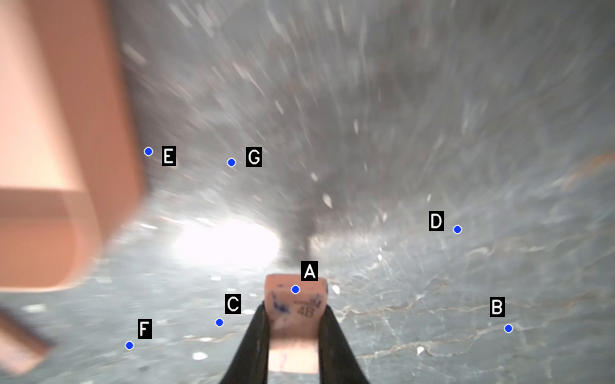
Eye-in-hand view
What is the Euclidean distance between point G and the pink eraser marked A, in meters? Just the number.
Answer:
0.066
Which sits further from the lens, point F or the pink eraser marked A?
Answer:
point F
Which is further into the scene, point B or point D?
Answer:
point B
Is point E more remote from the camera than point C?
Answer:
no
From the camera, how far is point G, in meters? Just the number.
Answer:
0.112
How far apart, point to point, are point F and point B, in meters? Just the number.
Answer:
0.271
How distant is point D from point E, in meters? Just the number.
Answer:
0.174
